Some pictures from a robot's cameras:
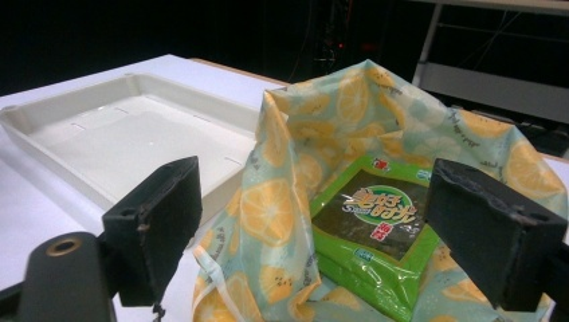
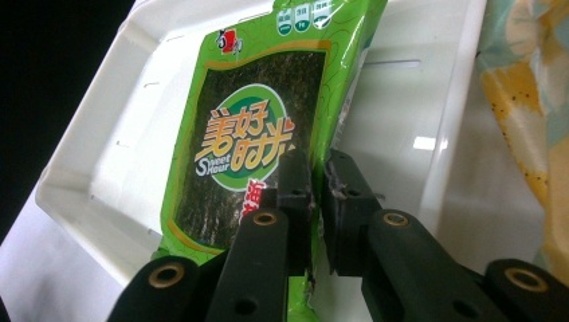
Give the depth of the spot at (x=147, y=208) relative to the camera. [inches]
8.4 in
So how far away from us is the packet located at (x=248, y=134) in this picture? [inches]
5.0 in
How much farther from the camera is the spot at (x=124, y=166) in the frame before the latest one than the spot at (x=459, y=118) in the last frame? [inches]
9.1 in
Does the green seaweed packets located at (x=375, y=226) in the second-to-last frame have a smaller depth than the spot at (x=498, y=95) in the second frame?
nope
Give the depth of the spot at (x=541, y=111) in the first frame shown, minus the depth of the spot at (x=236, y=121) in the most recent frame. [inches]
50.1 in
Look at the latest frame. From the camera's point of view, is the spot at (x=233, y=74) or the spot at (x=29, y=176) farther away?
the spot at (x=29, y=176)
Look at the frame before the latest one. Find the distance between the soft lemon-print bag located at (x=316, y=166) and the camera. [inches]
11.4 in
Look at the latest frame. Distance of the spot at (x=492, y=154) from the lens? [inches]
4.1 in
